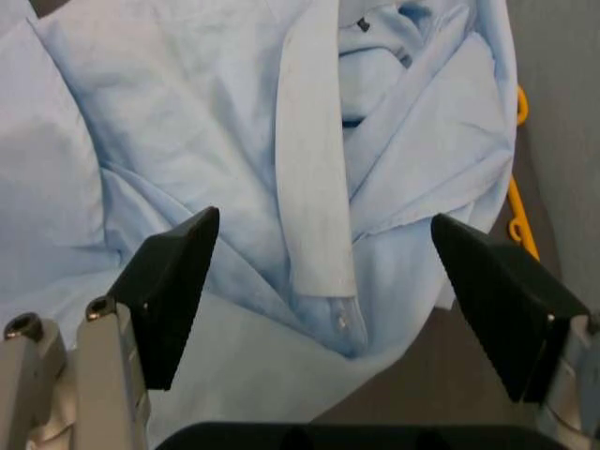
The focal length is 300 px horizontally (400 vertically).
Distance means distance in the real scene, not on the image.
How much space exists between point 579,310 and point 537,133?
0.407 metres

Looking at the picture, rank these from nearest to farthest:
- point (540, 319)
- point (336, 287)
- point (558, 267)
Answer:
point (540, 319) < point (336, 287) < point (558, 267)

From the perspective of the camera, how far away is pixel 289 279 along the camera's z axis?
7.65 inches

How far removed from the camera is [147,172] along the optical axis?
191mm

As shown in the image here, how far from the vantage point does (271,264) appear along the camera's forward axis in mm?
195

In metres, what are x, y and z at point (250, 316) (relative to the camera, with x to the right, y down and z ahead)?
(-0.029, 0.042, 0.189)

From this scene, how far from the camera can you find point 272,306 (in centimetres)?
19.3

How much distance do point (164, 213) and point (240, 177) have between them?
0.051 meters

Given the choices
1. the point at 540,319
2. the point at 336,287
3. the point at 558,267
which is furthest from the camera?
the point at 558,267

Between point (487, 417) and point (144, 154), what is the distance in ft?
1.050

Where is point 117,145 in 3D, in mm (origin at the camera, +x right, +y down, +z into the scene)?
(-112, -38, 188)

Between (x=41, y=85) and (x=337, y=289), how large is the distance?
190 mm

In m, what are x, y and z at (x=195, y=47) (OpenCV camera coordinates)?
(-0.064, -0.085, 0.191)

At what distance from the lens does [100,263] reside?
188 millimetres

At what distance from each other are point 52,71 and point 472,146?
26.7cm

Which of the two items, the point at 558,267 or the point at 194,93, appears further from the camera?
the point at 558,267

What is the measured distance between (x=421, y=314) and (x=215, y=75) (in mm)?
170

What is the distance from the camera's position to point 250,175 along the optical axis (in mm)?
193

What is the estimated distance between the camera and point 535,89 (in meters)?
0.399

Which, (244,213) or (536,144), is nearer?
(244,213)

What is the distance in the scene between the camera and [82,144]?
6.75 inches

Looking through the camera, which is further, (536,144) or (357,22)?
(536,144)

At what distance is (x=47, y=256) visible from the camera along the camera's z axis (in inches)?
7.03
